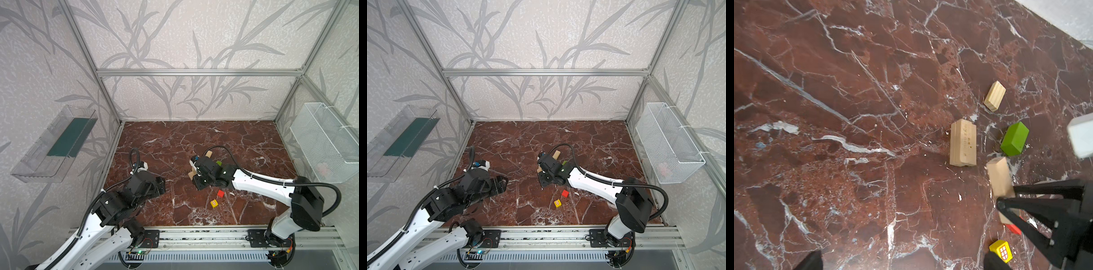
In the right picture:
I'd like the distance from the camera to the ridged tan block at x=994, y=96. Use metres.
~0.415 metres.
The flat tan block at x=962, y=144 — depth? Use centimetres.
~34.1 centimetres.
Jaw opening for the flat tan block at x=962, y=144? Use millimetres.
~47 millimetres.
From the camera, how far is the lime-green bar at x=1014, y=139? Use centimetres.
~39.4 centimetres.
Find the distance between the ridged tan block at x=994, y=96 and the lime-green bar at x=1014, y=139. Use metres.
~0.096 metres.
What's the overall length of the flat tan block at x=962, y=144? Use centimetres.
~8.1 centimetres.
